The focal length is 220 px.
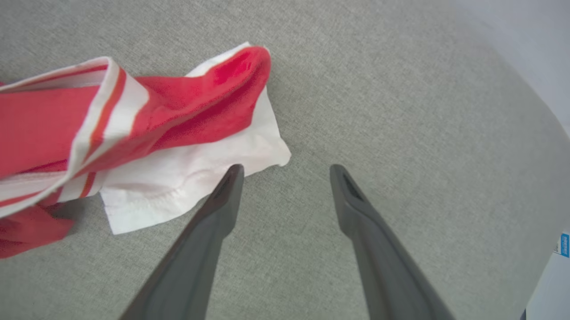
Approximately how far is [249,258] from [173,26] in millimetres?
166

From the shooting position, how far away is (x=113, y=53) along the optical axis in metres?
0.13

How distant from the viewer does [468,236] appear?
0.20 metres

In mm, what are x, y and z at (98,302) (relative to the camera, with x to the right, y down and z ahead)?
(-128, 101, 143)

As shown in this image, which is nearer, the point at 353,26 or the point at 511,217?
the point at 353,26

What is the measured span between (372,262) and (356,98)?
5.14 inches

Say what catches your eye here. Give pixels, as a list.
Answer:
- garment (111, 116)

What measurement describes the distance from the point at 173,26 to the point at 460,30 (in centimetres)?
24.8

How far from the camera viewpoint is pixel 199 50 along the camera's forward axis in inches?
5.63

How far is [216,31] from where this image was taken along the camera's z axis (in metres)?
0.14

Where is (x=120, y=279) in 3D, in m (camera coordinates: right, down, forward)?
(-0.111, 0.083, 0.143)

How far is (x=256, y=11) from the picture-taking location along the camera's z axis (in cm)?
15.1

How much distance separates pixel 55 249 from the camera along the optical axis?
13.5 centimetres

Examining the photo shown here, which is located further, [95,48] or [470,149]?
[470,149]

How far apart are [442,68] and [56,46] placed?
0.29 metres

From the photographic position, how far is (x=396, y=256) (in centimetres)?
6.1

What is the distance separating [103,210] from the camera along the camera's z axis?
0.14 metres

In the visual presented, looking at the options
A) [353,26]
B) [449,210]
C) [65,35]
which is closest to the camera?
[65,35]
